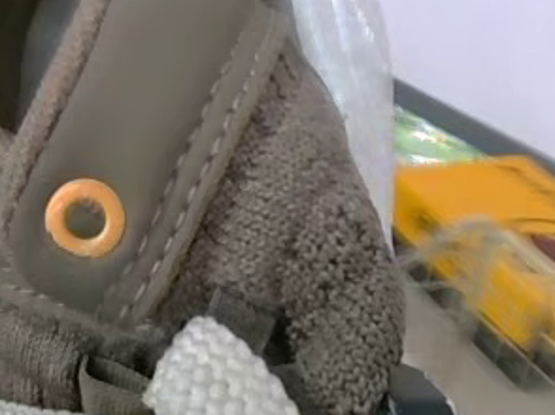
**Question:** What is the depth value of pixel 235,381?
**Answer:** approx. 7.0 cm

**Question:** Let me know the depth of pixel 182,308.
**Answer:** approx. 8.0 cm

**Question:** Estimate how far pixel 267,215 lies from pixel 8,187 in the physical scene.
**Answer:** approx. 2.8 cm

**Question:** Distance from pixel 229,12 to pixel 112,65?
**Answer:** approx. 1.5 cm

**Question:** the camera and pixel 8,187 more than 10 cm apart? True or false?
**Answer:** false

